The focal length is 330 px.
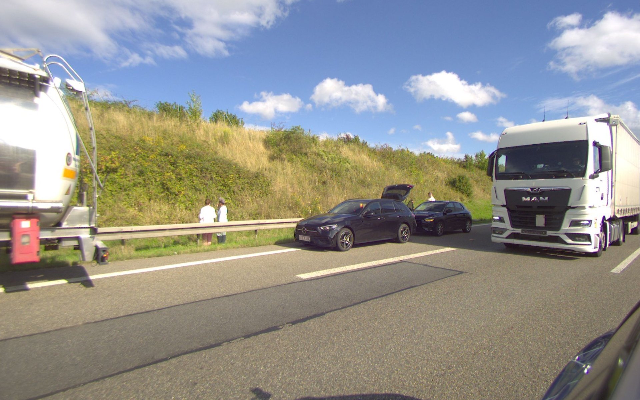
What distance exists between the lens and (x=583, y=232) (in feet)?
27.2

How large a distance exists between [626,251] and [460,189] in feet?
83.2

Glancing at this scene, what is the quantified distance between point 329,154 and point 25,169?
2188cm

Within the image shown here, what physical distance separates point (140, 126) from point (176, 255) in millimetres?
13119

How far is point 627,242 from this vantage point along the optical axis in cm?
1158

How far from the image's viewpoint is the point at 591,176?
8191 millimetres

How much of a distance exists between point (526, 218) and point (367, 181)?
1583 centimetres

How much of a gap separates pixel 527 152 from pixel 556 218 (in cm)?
328

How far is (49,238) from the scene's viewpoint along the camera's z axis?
17.6 feet

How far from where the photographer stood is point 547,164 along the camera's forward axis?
1066cm

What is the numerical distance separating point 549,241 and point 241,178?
1238 cm

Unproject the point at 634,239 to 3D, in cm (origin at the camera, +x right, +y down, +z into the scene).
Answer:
(1204, 158, 1250)

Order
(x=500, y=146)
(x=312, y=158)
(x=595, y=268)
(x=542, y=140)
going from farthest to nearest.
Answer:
(x=312, y=158)
(x=500, y=146)
(x=542, y=140)
(x=595, y=268)

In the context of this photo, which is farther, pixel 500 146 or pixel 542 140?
pixel 500 146

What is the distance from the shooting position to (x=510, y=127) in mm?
10042

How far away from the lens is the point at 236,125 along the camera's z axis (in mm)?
26107

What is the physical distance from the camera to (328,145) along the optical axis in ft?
96.4

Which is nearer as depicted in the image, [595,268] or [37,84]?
[37,84]

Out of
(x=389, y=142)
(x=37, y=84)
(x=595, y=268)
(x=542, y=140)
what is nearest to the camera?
(x=37, y=84)

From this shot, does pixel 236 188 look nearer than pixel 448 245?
No

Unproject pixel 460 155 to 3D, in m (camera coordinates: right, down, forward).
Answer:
(22.01, -5.94, 50.30)

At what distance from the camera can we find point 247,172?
54.7 ft

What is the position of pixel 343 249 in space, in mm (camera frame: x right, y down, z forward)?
(795, 1454, 9315)
